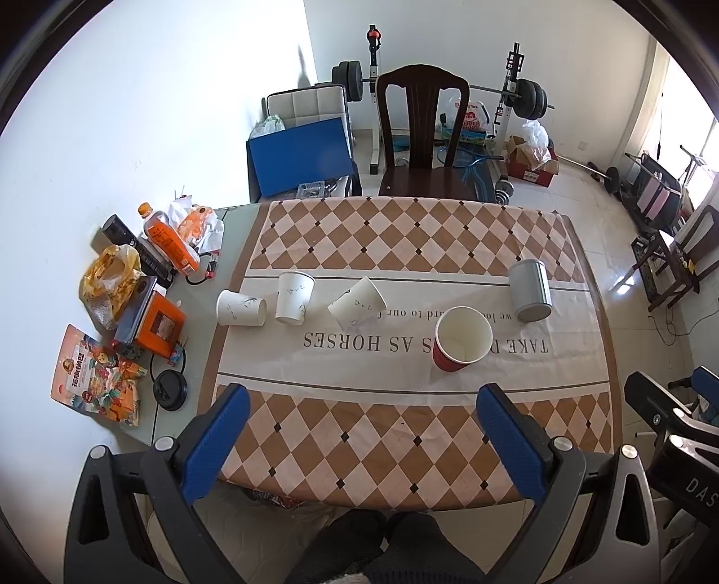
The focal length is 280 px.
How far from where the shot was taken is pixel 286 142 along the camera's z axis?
3.498 feet

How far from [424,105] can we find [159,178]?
3.667 ft

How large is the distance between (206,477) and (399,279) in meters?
0.533

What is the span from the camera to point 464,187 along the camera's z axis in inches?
47.29

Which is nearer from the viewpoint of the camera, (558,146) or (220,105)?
(220,105)

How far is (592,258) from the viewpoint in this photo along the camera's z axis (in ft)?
4.650

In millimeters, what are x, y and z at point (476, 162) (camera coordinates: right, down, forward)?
(811, -1000, 1635)

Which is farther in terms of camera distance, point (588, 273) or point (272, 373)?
point (588, 273)

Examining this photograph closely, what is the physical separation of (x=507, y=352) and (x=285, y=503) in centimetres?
80.6

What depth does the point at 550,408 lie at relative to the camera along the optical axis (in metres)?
0.412

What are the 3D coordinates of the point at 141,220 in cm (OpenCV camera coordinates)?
(-57.9, -22.3, 53.3)

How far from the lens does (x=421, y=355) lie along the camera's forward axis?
1.614 feet

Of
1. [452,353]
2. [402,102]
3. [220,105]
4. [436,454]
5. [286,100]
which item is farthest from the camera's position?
[402,102]

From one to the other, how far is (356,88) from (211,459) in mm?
2037

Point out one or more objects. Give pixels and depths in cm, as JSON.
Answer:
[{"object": "tabletop", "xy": [234, 234], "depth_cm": 68.6}, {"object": "orange bottle", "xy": [171, 243], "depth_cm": 52.9}, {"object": "tilted white cup", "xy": [357, 303], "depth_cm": 48.4}, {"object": "orange box", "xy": [155, 326], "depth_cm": 47.4}, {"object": "upright red cup", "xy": [461, 339], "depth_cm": 46.3}, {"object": "black lid", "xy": [170, 390], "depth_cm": 46.5}]

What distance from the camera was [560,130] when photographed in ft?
5.590

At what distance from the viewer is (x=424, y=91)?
949mm

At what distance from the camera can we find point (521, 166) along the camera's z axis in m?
1.718
